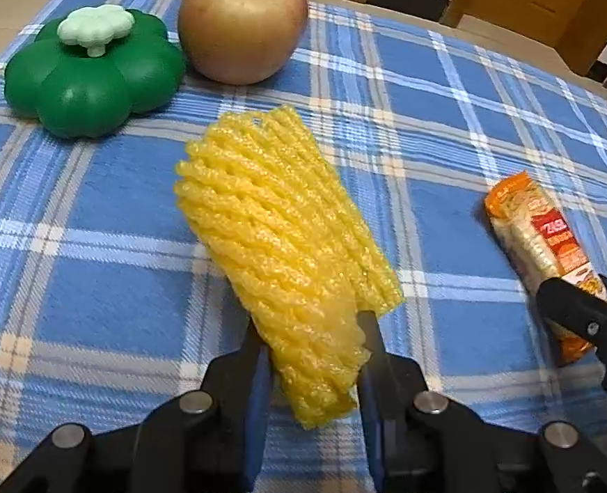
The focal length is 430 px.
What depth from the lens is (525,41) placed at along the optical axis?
71.72 inches

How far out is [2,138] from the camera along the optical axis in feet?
0.537

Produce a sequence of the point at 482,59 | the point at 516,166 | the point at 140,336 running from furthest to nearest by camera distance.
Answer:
the point at 482,59 > the point at 516,166 > the point at 140,336

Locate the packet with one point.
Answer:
(533, 239)

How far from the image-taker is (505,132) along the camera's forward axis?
26.1 cm

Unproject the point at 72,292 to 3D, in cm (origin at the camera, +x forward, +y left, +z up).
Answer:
(13.9, 8.4, -1.8)

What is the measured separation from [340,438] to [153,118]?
163 mm

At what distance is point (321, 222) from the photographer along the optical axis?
0.380 feet

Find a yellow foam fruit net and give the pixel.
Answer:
(283,254)

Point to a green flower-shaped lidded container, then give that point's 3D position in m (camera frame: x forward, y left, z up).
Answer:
[90,72], at (0.164, 0.097, 0.076)

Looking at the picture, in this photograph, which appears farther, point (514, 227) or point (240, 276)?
point (514, 227)

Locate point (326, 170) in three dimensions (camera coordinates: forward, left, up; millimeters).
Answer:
(128, -7, 23)

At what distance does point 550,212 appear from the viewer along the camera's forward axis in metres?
0.193

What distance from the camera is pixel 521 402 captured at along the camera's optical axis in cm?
15.7

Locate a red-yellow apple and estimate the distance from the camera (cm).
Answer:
(244, 24), 18.0 cm

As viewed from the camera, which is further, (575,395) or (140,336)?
(575,395)

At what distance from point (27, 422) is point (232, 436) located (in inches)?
3.44

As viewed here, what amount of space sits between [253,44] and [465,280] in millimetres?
149

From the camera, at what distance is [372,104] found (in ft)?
0.778

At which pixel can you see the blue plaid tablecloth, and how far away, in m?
(60, 239), 0.148 m

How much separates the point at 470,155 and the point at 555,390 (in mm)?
142

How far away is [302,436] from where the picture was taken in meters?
0.133
